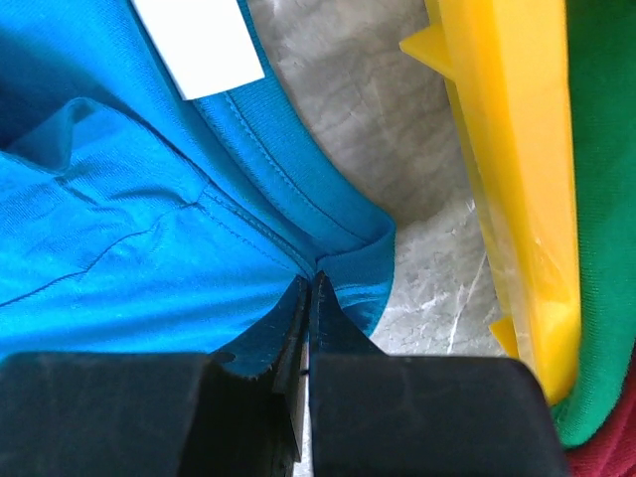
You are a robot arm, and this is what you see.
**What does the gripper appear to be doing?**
Gripping a piece of fabric

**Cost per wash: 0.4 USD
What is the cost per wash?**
0.4 USD

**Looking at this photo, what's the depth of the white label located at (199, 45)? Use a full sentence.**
The white label located at (199, 45) is at a depth of 10 cm.

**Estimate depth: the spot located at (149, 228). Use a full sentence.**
The distance between the lens and the spot located at (149, 228) is 13 cm.

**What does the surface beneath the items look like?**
Grey and marbled

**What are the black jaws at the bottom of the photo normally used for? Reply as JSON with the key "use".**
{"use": "gripping and holding objects"}

